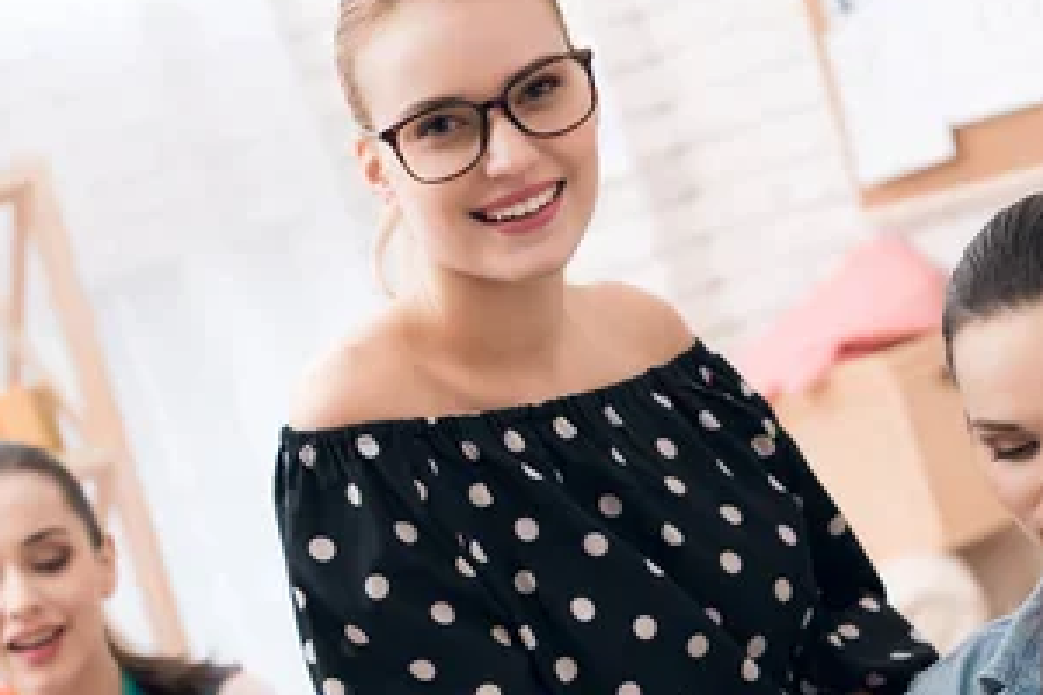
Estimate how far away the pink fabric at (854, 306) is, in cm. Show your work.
Edges: (739, 366), (946, 274)
True size ≈ 36.7 cm
Size in pixels = √((946 - 739)² + (366 - 274)²) = 227 px
Focal length ≈ 2790 px
Depth = focal length · true size / size in pixels = 2790 · 36.7 / 227 = 451.1 cm
